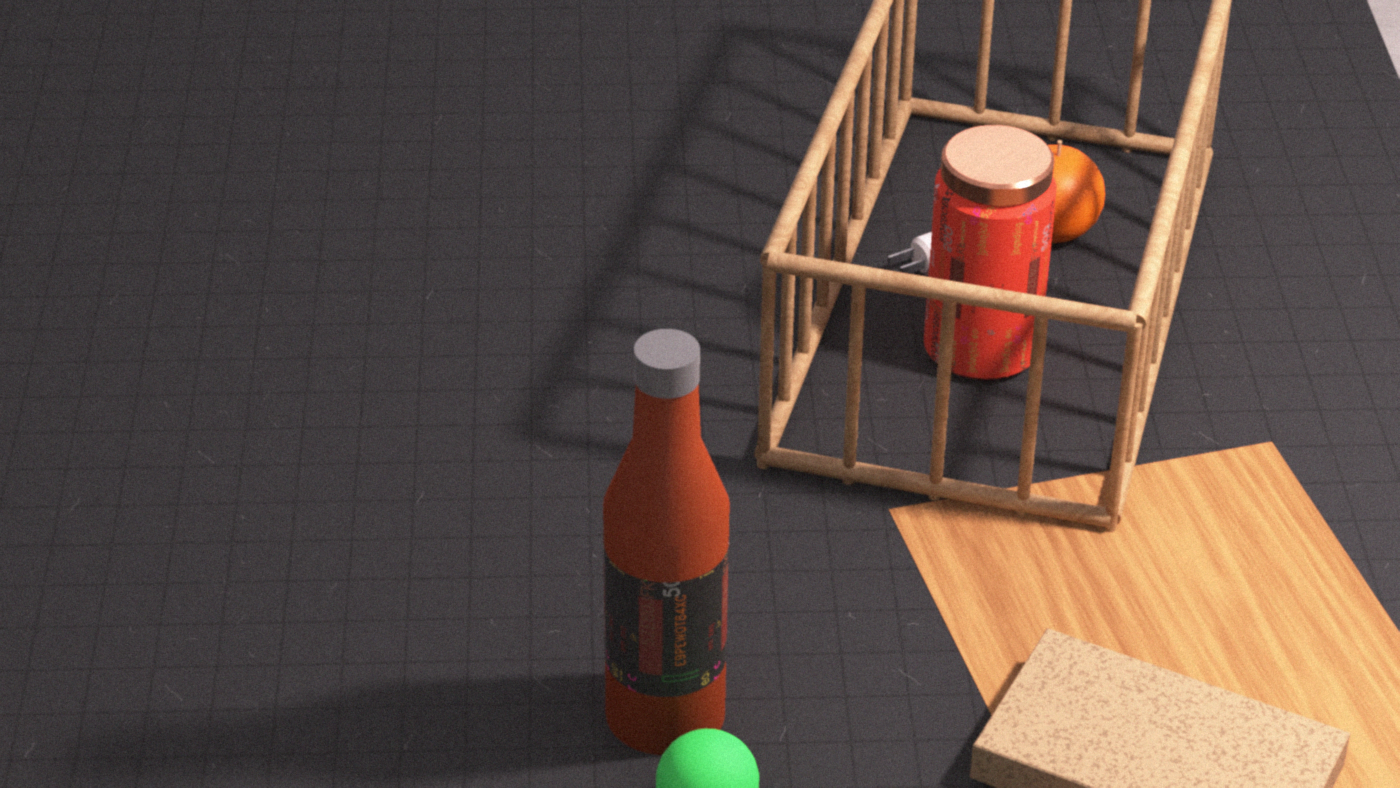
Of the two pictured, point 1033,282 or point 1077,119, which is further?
point 1077,119

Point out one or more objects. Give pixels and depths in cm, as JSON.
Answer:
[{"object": "bottle", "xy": [665, 559], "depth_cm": 140.7}]

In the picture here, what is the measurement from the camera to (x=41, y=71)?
1971 millimetres

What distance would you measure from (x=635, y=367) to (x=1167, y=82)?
720 mm

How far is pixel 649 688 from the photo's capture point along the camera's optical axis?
1460 mm

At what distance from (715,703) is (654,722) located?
0.033 meters

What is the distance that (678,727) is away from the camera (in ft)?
4.844

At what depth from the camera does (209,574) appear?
1588 millimetres

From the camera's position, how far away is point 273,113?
1.935 meters

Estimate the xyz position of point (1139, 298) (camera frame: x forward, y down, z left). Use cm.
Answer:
(154.5, -4.9, -22.6)

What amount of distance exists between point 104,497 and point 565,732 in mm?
312

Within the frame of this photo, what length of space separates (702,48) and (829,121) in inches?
13.67

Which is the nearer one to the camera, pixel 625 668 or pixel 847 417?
pixel 625 668

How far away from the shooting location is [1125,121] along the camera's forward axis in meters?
1.898

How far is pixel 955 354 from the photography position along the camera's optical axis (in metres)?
1.712

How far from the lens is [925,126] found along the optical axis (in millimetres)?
1931

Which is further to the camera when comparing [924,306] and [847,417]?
[924,306]

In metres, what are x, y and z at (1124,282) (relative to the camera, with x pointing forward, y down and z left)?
(1.801, -0.067, -0.254)
